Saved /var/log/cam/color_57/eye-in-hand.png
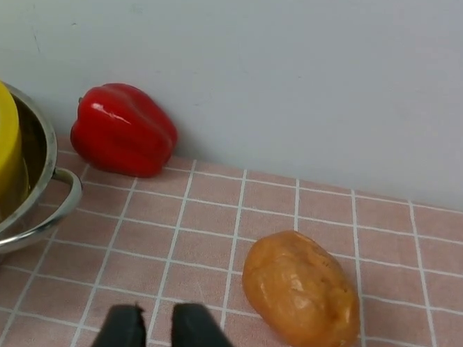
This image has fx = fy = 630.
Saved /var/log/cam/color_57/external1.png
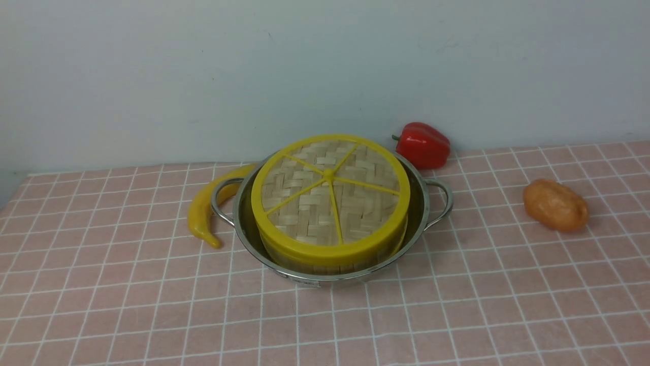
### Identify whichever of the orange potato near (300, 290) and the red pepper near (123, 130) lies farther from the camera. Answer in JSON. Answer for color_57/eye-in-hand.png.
{"result": "red pepper"}

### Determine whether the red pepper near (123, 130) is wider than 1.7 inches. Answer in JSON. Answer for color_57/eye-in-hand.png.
{"result": true}

